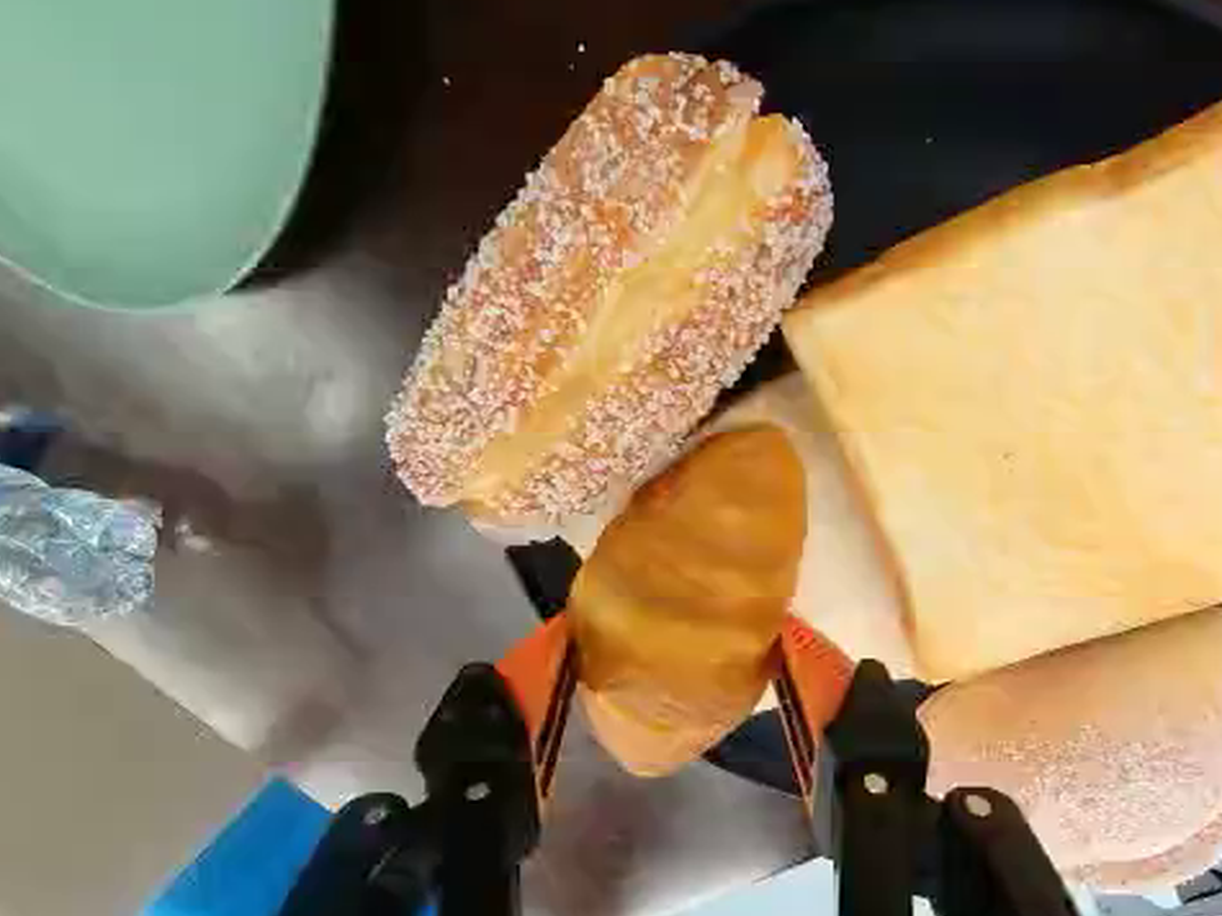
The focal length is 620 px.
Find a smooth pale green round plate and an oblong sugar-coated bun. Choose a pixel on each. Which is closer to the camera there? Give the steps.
Smooth pale green round plate: pixel (111, 78), depth ≈ 19.3 cm
Oblong sugar-coated bun: pixel (611, 284), depth ≈ 12.1 cm
Depths: 12.1 < 19.3
Answer: oblong sugar-coated bun
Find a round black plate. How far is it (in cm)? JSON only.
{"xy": [932, 114], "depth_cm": 14.0}
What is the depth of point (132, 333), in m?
0.25
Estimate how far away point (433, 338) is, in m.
0.14
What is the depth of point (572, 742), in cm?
30.7
